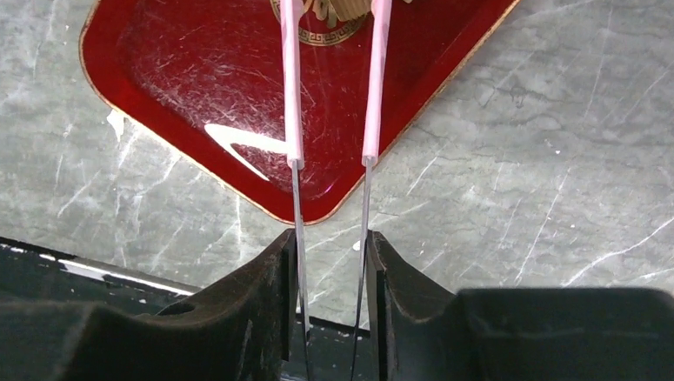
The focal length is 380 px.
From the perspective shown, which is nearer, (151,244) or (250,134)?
(250,134)

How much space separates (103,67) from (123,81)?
0.01 metres

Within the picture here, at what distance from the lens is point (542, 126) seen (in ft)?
0.74

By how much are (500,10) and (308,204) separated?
0.16 metres

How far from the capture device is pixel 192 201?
0.26m

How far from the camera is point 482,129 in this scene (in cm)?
22.8

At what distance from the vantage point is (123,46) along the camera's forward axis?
0.22m

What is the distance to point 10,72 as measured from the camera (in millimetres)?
233

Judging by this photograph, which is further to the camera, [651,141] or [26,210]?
[26,210]

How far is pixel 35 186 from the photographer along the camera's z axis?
26.3cm

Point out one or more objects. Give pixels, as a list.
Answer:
- pink tweezers [290, 70]

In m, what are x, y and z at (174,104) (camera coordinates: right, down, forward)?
(-0.099, -0.052, 0.232)

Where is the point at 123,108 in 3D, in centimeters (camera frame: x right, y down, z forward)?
(-12.2, -4.7, 21.7)

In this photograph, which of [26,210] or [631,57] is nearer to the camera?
[631,57]

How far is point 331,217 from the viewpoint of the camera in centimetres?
25.9

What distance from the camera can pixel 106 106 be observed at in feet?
0.78

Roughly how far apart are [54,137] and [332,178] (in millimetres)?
182

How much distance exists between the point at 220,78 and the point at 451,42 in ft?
0.44
